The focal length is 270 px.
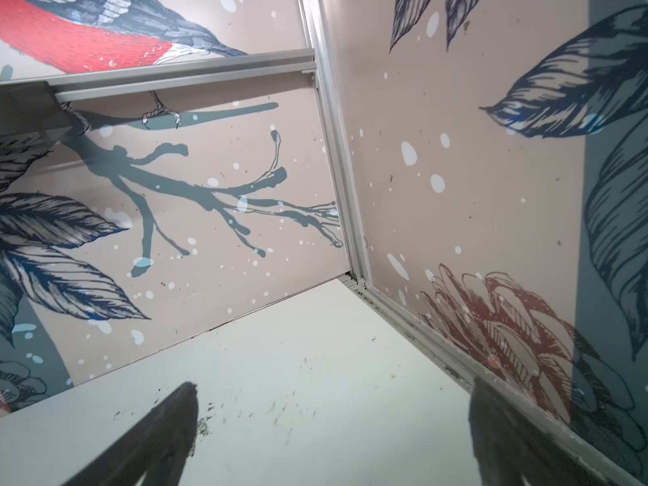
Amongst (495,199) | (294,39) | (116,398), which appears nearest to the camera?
(495,199)

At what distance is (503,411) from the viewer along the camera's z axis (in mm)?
75

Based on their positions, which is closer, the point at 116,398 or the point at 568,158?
the point at 568,158

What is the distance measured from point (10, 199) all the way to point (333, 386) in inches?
21.67

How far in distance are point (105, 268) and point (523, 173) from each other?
2.056 feet

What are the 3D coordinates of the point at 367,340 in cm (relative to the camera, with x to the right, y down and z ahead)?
(6.5, 13.4, 40.1)

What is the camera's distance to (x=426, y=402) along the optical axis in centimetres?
29.2

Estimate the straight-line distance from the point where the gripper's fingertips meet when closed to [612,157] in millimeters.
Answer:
236

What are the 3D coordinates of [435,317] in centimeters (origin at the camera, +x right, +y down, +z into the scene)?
(18.2, 11.3, 43.9)

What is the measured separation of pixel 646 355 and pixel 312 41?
0.58m

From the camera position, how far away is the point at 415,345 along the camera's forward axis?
36.9 cm

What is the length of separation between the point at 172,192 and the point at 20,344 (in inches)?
13.04

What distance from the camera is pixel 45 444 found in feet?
1.22

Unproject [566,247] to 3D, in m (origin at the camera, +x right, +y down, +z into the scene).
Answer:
(0.206, 0.004, 0.222)

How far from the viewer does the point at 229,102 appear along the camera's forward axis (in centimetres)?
50.3

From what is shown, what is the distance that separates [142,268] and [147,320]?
94 mm

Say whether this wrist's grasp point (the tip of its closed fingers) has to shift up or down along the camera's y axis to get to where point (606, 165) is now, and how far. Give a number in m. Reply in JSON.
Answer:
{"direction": "up", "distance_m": 0.100}

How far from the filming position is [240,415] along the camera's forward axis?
336 millimetres

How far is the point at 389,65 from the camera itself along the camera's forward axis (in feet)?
1.16

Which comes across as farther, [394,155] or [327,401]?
[394,155]

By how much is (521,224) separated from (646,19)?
0.487ft

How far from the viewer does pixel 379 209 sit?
49.8 centimetres

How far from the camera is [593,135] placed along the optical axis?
7.20 inches

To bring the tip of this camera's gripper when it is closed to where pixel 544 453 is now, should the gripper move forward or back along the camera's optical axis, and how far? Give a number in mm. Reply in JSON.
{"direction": "back", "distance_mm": 33}

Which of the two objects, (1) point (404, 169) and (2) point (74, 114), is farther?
(2) point (74, 114)

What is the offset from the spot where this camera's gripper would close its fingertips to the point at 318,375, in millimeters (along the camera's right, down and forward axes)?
(-9, 114, 267)

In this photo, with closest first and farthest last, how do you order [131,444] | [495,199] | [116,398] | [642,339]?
1. [131,444]
2. [642,339]
3. [495,199]
4. [116,398]
